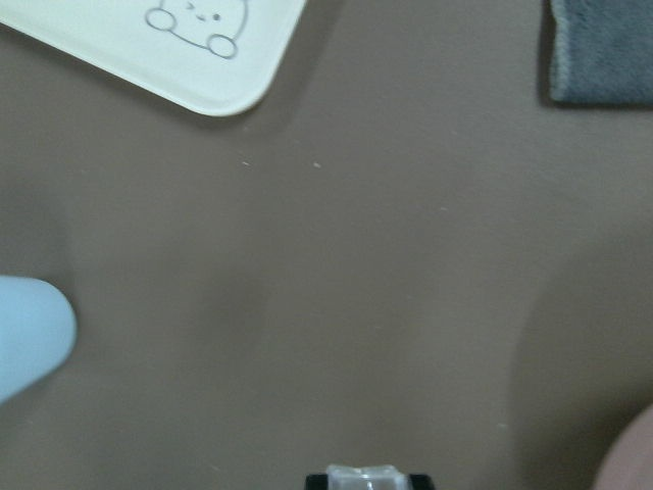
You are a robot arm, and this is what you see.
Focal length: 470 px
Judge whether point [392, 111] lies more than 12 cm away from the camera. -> yes
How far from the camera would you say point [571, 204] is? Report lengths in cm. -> Roughly 25.3 cm.
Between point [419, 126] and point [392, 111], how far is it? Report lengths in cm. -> Around 1.7 cm, point to point.
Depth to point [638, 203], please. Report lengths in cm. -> Its depth is about 24.9 cm.
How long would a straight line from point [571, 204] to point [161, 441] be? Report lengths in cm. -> About 26.9 cm apart.
